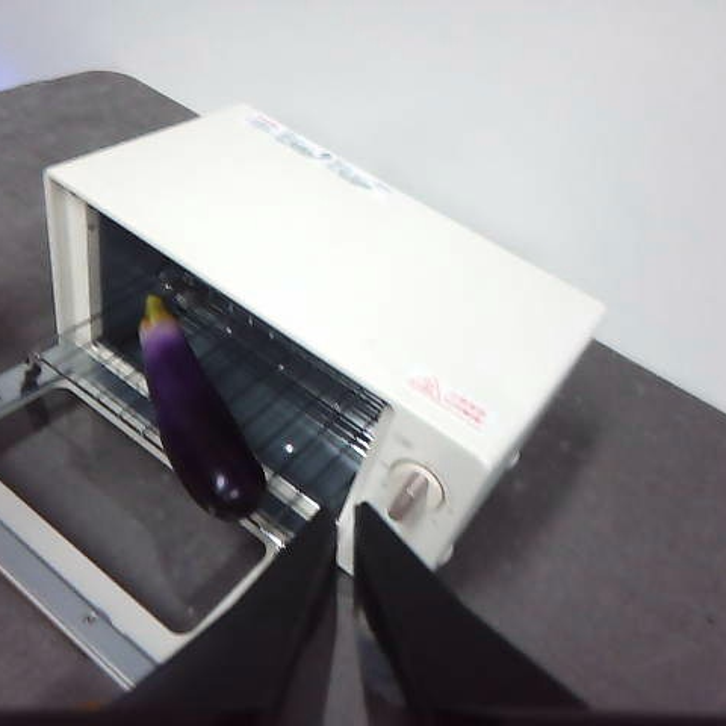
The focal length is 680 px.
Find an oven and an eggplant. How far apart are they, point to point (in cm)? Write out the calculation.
Oven: at (347, 259), depth ≈ 46.9 cm
Eggplant: at (197, 416), depth ≈ 45.2 cm
Offset across the image ≈ 14.6 cm
Depth offset = 46.9 - 45.2 = 1.7 cm
Straight-line distance = sqrt(offset across the image^2 + depth offset^2) = sqrt(14.6^2 + 1.7^2) = 14.7 cm
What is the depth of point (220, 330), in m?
0.658
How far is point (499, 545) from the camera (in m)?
0.581
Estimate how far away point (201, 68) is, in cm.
95.1
